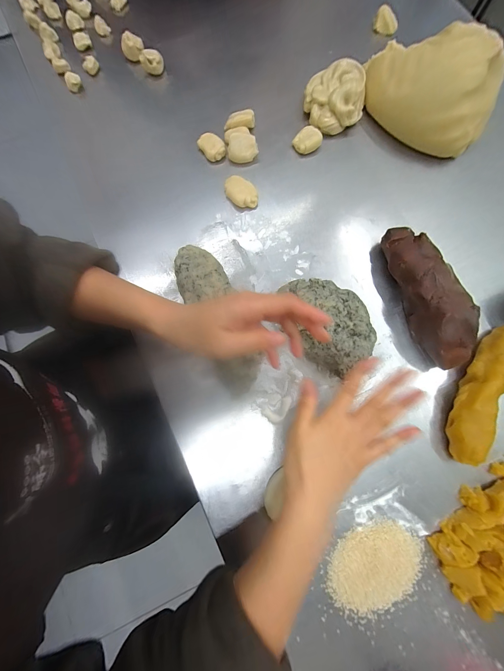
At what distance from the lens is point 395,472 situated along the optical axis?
0.315m

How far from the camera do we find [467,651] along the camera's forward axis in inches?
10.81

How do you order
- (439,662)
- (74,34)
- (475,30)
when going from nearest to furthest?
(439,662)
(475,30)
(74,34)

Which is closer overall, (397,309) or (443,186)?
(397,309)

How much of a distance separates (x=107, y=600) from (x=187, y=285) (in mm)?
415

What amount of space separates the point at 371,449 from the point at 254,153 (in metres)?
0.446

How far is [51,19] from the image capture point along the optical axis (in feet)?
1.526

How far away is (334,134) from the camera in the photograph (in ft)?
1.377

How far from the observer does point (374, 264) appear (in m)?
0.379

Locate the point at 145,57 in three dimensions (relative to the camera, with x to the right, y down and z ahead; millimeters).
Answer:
(-181, -472, 424)

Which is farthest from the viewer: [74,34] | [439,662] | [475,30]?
[74,34]

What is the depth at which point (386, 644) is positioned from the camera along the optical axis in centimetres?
27.6

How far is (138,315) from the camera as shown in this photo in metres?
0.235

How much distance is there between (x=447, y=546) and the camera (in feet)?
0.925

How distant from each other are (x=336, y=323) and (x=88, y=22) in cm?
70.1

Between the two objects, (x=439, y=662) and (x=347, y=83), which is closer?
(x=439, y=662)

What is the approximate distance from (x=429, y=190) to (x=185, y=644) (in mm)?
615

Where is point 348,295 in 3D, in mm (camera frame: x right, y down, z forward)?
(127, -53, 328)

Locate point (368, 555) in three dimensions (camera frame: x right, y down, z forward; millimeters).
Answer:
(134, 254, 288)

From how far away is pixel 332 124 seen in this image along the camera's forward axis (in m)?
0.408

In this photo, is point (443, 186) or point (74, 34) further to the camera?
point (74, 34)

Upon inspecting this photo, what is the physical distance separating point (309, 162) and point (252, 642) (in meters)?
0.573

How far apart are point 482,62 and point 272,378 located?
53.6 cm
